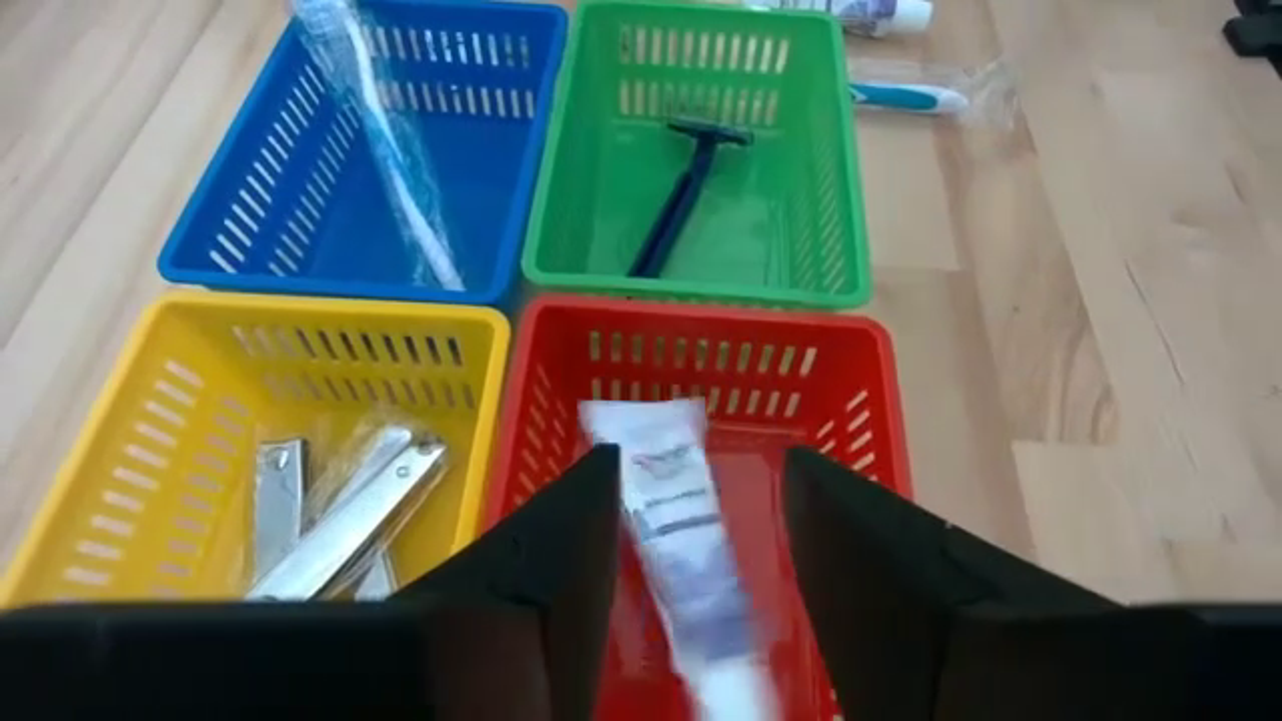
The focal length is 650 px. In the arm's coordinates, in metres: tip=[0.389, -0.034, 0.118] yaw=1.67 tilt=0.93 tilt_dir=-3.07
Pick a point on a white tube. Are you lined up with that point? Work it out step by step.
White tube: pixel (672, 525)
Spot straight below the gripper: (669, 626)
Offset right in the image ~ -0.001 m
Offset up in the image ~ 0.019 m
Image right, in the arm's axes = (cos(yaw), sin(yaw)) = (cos(1.67), sin(1.67)) = (-0.099, 0.995)
Image up, in the arm's axes = (-sin(yaw), cos(yaw)) = (-0.995, -0.099)
Move = offset right * image right + offset up * image up = -0.001 * (-0.099, 0.995) + 0.019 * (-0.995, -0.099) = (-0.019, -0.003) m
Goal = tip + move = (0.389, -0.034) + (-0.019, -0.003) = (0.370, -0.037) m
Length of the move = sqrt((-0.019)**2 + (-0.003)**2) = 0.019 m
Lined up (within 0.02 m)? 0.019 < 0.02, so yes
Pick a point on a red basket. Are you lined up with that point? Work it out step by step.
Red basket: pixel (842, 401)
Spot straight below the gripper: (669, 626)
Offset right in the image ~ 0.055 m
Offset up in the image ~ 0.062 m
Image right, in the arm's axes = (cos(yaw), sin(yaw)) = (cos(1.67), sin(1.67)) = (-0.099, 0.995)
Image up, in the arm's axes = (-sin(yaw), cos(yaw)) = (-0.995, -0.099)
Move = offset right * image right + offset up * image up = 0.055 * (-0.099, 0.995) + 0.062 * (-0.995, -0.099) = (-0.067, 0.049) m
Goal = tip + move = (0.389, -0.034) + (-0.067, 0.049) = (0.322, 0.015) m
Length of the move = sqrt((-0.067)**2 + 0.049**2) = 0.083 m
Lined up (within 0.02 m)? 0.083 >= 0.02, so no
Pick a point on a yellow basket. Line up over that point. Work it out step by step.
Yellow basket: pixel (191, 433)
Spot straight below the gripper: (669, 626)
Offset right in the image ~ -0.154 m
Offset up in the image ~ 0.051 m
Image right, in the arm's axes = (cos(yaw), sin(yaw)) = (cos(1.67), sin(1.67)) = (-0.099, 0.995)
Image up, in the arm's axes = (-sin(yaw), cos(yaw)) = (-0.995, -0.099)
Move = offset right * image right + offset up * image up = -0.154 * (-0.099, 0.995) + 0.051 * (-0.995, -0.099) = (-0.035, -0.158) m
Goal = tip + move = (0.389, -0.034) + (-0.035, -0.158) = (0.354, -0.192) m
Length of the move = sqrt((-0.035)**2 + (-0.158)**2) = 0.162 m
Lined up before moving (within 0.02 m)? 0.162 >= 0.02, so no
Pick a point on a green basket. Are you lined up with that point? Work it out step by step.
Green basket: pixel (822, 221)
Spot straight below the gripper: (669, 626)
Offset right in the image ~ 0.059 m
Offset up in the image ~ 0.140 m
Image right, in the arm's axes = (cos(yaw), sin(yaw)) = (cos(1.67), sin(1.67)) = (-0.099, 0.995)
Image up, in the arm's axes = (-sin(yaw), cos(yaw)) = (-0.995, -0.099)
Move = offset right * image right + offset up * image up = 0.059 * (-0.099, 0.995) + 0.140 * (-0.995, -0.099) = (-0.145, 0.045) m
Goal = tip + move = (0.389, -0.034) + (-0.145, 0.045) = (0.244, 0.011) m
Length of the move = sqrt((-0.145)**2 + 0.045**2) = 0.152 m
Lined up (within 0.02 m)? 0.152 >= 0.02, so no
